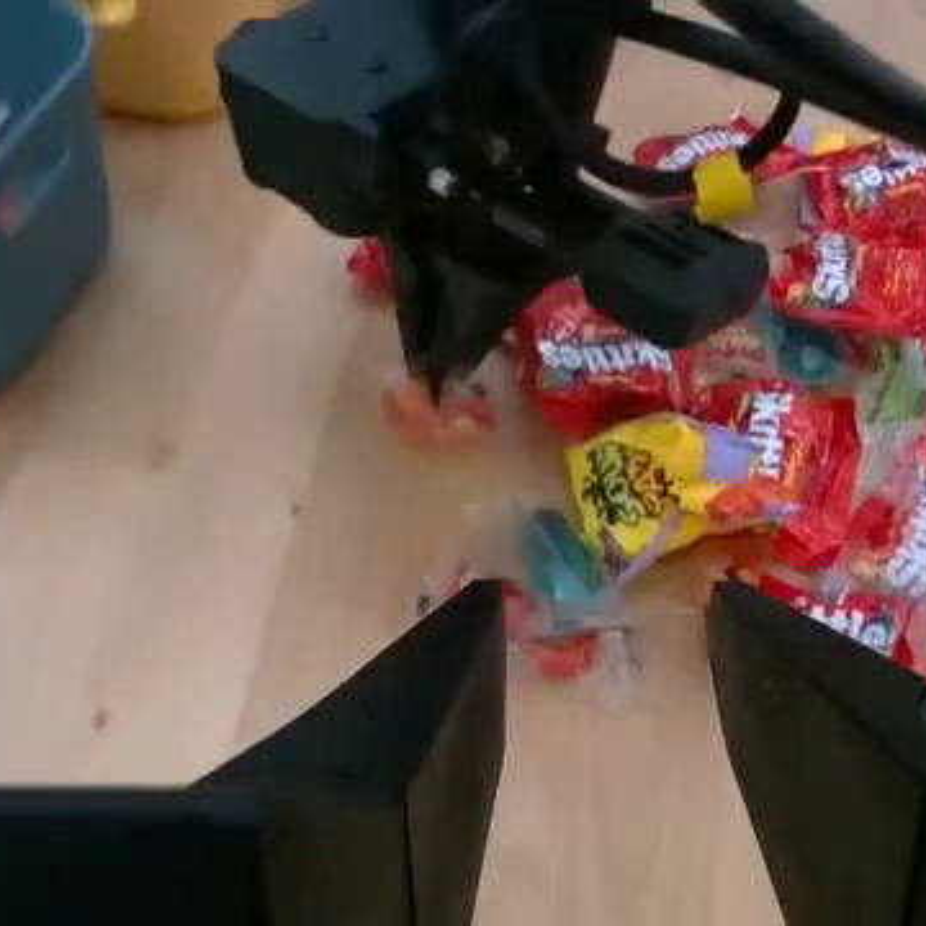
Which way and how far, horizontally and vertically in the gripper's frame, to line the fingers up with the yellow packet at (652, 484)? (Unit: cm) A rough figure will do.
It's 2 centimetres to the right and 4 centimetres down.
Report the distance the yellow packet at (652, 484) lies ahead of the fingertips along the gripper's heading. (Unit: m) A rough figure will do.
That'd be 0.16 metres.
